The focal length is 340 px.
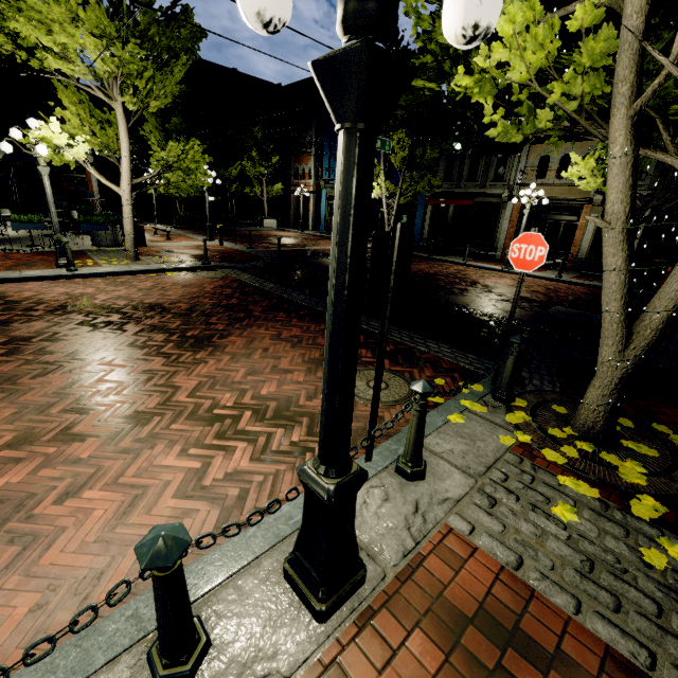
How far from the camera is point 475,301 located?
989 centimetres

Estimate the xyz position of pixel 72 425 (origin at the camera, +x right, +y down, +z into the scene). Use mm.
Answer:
(-2762, 895, 3514)

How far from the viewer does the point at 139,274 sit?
10.1 meters

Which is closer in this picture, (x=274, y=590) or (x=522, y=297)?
(x=274, y=590)

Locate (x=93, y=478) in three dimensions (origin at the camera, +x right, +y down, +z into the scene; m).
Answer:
(-2.09, 1.19, 2.89)

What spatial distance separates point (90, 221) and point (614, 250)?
51.3ft

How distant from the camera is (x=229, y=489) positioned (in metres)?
2.87

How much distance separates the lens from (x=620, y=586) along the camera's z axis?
2.18 metres

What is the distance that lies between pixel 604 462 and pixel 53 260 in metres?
14.3

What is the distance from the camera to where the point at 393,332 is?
271 inches

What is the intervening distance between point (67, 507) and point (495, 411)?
4.23 m

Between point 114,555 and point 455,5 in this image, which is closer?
point 455,5

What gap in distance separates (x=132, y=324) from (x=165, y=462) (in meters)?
4.14

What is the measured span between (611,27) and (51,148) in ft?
38.7

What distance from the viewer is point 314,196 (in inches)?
1212

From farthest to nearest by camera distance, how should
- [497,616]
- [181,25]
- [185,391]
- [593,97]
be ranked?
[181,25]
[185,391]
[593,97]
[497,616]

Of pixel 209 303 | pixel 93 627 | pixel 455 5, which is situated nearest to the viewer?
pixel 455 5

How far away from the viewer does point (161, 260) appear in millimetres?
11844

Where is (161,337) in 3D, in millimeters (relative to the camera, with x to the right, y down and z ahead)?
(-3049, -27, 5824)

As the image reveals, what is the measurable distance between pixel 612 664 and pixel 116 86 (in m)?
13.5

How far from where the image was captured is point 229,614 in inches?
74.0

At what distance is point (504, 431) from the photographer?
12.1ft

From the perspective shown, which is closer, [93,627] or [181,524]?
[181,524]
